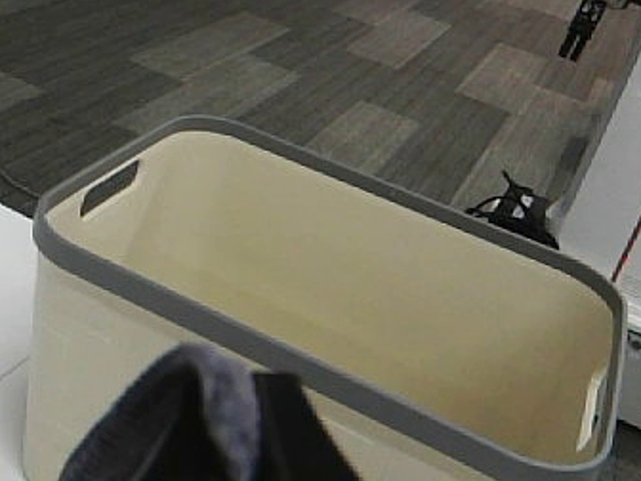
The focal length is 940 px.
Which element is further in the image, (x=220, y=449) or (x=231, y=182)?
(x=231, y=182)

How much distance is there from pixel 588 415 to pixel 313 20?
3.66 meters

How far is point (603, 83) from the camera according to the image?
4.29 metres

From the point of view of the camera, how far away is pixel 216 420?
0.334ft

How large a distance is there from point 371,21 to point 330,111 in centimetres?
116.0

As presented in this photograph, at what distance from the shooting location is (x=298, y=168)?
0.74 meters

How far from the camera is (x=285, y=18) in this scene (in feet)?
13.22

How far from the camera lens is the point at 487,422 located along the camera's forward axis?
0.74 m

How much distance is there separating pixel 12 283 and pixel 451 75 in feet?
10.70

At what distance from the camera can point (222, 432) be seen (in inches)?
3.92

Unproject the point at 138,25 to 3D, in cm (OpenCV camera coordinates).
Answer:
(-69.8, -82.4, 353.5)

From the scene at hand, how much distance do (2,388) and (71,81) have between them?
7.815 ft

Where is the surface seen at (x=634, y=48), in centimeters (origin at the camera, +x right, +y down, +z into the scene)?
(65.0, -40.2, 202.5)

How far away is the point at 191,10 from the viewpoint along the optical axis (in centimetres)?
383.7

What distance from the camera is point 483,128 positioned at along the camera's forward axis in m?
3.47

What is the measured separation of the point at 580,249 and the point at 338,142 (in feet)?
3.69

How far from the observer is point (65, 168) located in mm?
2454

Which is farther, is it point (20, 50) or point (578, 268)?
point (20, 50)

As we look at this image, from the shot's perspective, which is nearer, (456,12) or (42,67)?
(42,67)

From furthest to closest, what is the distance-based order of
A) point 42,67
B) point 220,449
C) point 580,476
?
point 42,67, point 580,476, point 220,449

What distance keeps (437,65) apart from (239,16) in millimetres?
856

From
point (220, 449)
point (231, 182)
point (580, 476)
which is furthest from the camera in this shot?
point (231, 182)

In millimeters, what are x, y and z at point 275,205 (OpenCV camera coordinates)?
(-36, -28, 753)
